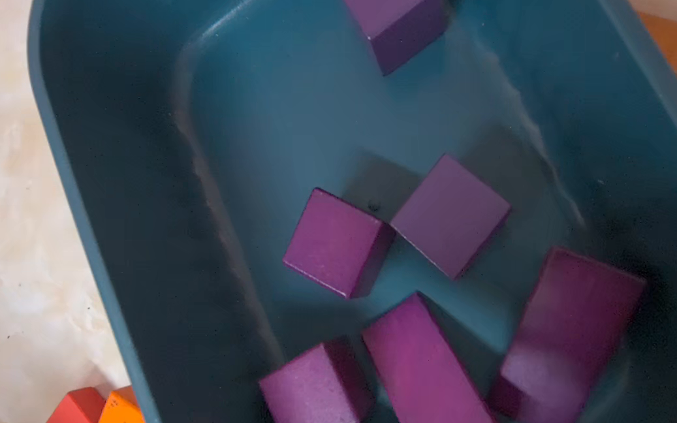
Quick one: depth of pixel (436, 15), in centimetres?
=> 17.5
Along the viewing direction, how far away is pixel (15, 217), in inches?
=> 9.5
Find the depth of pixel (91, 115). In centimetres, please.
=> 16.8
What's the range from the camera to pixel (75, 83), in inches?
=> 6.6
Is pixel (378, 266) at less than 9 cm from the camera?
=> No.
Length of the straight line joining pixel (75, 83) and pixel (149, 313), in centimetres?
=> 8.4
